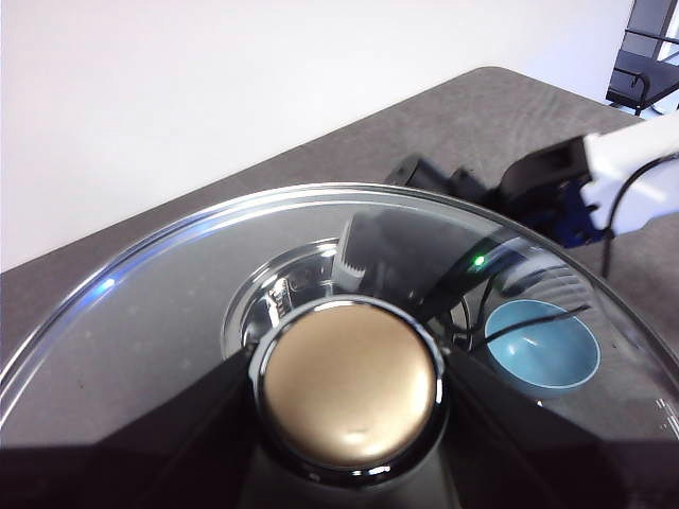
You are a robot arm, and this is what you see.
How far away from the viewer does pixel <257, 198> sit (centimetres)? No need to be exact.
Approx. 20 centimetres.
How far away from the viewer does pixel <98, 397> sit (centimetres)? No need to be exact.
Approx. 16 centimetres.
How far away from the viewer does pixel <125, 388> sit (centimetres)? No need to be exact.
Approx. 16 centimetres.
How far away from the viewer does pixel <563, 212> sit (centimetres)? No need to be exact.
Approx. 40 centimetres.
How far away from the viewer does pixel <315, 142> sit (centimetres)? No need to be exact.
Approx. 100 centimetres.
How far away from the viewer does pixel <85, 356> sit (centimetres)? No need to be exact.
Approx. 16 centimetres.
